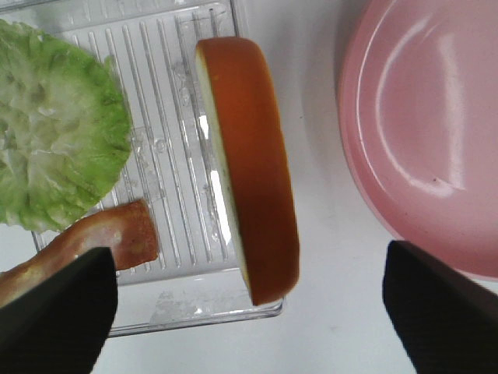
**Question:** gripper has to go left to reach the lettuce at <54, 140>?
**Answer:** Yes.

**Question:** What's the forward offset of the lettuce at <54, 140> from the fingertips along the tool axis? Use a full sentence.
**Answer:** To be level with the lettuce at <54, 140>, the gripper must still advance 12.0 centimetres.

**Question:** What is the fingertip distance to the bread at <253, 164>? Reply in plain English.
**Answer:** Straight-line range from the fingertips to the bread at <253, 164>: 3.5 centimetres.

